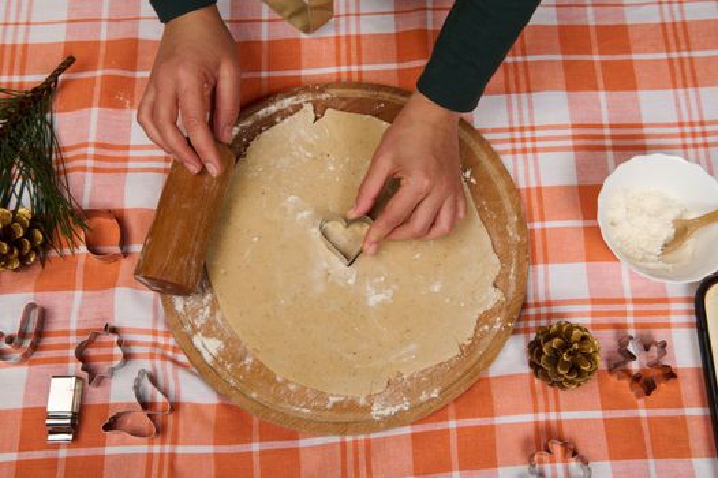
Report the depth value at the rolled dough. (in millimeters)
I'd say 887mm.
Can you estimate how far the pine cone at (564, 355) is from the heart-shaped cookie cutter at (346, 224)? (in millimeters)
About 242mm, straight-line.
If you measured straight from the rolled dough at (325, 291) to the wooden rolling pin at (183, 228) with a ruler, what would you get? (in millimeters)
I get 152mm.
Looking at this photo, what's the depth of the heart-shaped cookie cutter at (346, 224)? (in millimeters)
Depth: 893mm.
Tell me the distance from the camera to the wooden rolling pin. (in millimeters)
It's 830mm away.
